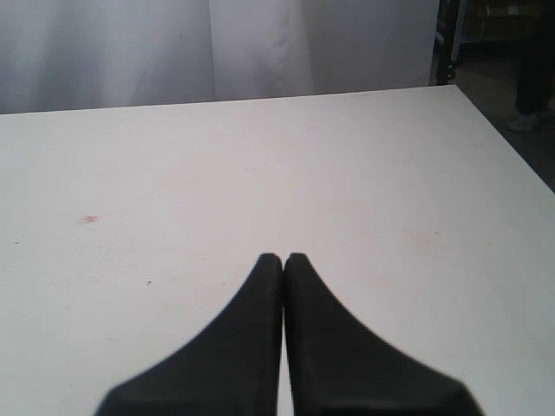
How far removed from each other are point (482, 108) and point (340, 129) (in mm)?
1775

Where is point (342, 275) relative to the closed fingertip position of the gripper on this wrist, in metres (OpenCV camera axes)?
(0.053, 0.037, 0.237)

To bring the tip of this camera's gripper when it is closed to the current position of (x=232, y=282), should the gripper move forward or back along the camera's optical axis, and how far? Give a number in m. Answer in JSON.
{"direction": "forward", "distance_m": 0.239}

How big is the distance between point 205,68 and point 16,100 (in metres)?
0.360

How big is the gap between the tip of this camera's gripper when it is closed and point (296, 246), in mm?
270

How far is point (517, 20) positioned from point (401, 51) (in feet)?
7.412

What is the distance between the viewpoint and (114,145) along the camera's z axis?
0.572 m

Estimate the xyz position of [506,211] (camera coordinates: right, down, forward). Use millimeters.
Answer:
(219, 21, 411)

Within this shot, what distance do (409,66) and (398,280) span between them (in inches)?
20.47

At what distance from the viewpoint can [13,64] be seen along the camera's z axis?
30.10 inches

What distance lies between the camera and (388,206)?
0.428 m

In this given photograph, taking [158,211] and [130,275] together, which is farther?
[158,211]

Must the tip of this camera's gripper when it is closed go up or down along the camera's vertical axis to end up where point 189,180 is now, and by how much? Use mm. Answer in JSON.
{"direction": "up", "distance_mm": 45}

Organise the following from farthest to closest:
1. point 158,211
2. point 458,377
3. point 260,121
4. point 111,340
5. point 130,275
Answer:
1. point 260,121
2. point 158,211
3. point 130,275
4. point 111,340
5. point 458,377

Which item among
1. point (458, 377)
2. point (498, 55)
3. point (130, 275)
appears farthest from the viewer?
point (498, 55)

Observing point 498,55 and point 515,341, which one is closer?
point 515,341

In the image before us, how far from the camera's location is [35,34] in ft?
2.423

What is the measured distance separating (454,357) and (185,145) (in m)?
0.399

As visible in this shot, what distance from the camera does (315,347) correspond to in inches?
2.74

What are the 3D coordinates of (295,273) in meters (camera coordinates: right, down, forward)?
(0.004, 0.020, 0.102)

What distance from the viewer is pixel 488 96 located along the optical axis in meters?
2.168

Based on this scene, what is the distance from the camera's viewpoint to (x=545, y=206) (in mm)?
413

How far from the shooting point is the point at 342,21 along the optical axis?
71.2 centimetres

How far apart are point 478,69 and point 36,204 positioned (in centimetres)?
254.4

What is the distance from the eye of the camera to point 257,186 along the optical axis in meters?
0.472

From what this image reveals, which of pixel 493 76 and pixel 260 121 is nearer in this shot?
pixel 260 121

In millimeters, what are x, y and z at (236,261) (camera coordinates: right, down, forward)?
(-36, 63, 379)
